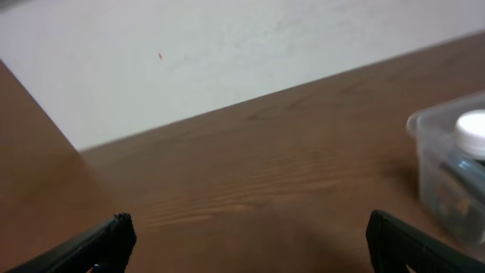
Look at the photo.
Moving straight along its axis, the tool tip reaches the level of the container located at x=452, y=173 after 83 mm.
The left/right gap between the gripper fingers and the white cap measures 161 mm to the right.
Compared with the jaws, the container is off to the right.
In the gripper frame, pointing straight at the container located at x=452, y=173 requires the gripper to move down.
